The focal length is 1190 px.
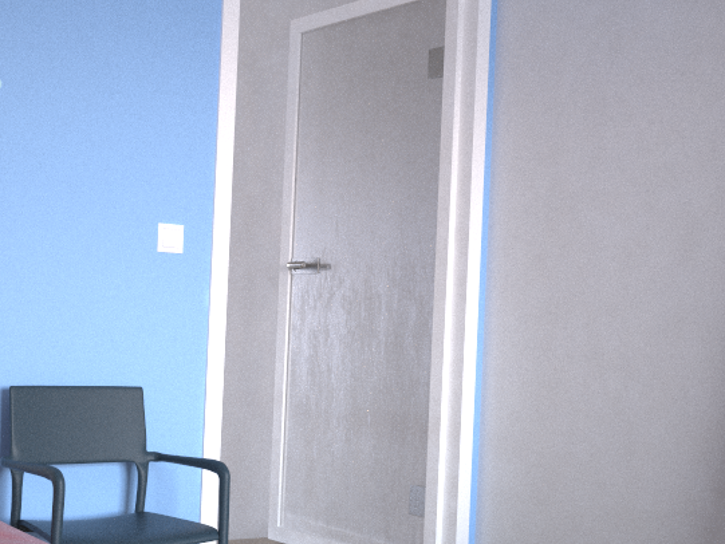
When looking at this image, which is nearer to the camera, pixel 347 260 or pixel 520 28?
pixel 520 28

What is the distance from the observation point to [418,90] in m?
4.19

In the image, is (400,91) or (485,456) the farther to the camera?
(400,91)

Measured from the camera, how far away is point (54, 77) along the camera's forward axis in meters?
3.11

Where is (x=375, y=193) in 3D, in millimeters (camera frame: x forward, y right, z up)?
(4327, 46, 283)

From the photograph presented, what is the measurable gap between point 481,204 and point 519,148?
222mm

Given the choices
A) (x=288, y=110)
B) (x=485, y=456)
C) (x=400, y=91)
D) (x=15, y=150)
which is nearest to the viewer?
(x=15, y=150)

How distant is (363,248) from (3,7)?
5.68 feet

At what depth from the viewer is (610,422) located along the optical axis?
358 cm

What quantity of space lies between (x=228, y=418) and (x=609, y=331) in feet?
7.27

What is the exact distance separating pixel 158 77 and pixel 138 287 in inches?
23.2

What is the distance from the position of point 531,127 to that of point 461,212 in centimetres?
36

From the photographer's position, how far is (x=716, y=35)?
338 cm

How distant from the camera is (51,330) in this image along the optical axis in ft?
10.1

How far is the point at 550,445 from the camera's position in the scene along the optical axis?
148 inches

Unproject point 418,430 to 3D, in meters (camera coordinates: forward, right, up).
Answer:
(4.08, 0.19, -0.55)

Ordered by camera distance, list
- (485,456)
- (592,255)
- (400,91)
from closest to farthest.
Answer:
(592,255), (485,456), (400,91)

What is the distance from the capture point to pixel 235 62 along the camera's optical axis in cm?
344

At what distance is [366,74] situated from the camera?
4410mm

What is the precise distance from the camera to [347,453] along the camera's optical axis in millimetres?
4351

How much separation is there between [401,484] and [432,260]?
78 centimetres

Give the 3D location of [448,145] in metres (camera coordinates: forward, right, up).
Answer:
(4.05, 0.29, 0.43)

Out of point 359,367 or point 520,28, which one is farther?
point 359,367
